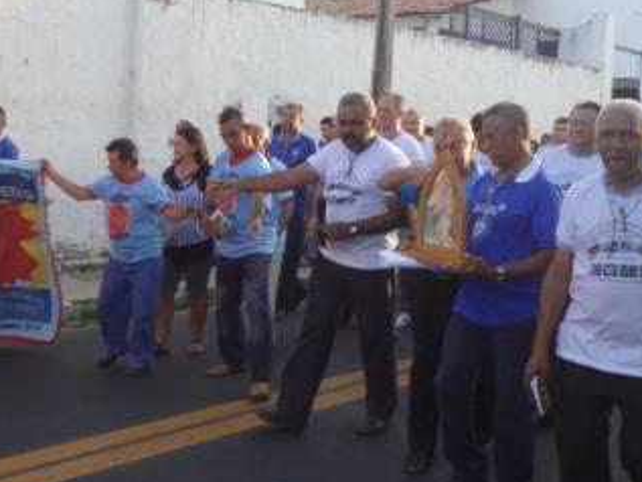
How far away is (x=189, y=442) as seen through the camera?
5355 mm

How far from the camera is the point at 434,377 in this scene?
5018mm

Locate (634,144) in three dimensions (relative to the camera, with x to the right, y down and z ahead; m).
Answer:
(1.15, -0.35, 3.66)

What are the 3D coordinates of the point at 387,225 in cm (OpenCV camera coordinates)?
(36, -8, 534)

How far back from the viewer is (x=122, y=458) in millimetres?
5052

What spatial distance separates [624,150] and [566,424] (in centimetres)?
104

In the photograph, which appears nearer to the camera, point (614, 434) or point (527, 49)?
point (614, 434)

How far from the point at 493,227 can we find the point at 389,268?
124 cm

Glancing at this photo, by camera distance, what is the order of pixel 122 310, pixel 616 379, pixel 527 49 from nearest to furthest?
pixel 616 379, pixel 122 310, pixel 527 49

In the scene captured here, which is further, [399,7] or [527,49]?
[399,7]

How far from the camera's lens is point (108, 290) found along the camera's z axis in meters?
6.91

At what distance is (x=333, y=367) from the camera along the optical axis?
23.4 feet

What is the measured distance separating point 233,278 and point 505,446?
2.90m

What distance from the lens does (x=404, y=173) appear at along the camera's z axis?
17.4ft

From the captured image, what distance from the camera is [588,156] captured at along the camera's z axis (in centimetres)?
662

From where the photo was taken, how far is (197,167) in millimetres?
7215

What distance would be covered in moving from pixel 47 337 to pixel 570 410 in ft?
15.4

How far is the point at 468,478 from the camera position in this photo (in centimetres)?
454

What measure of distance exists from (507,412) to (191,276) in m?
3.59

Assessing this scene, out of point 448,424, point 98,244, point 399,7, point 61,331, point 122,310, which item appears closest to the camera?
point 448,424

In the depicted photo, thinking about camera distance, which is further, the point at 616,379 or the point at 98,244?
the point at 98,244

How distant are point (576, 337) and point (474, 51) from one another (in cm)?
1401

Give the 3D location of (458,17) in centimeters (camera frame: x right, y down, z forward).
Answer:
(325, -529, 2341)
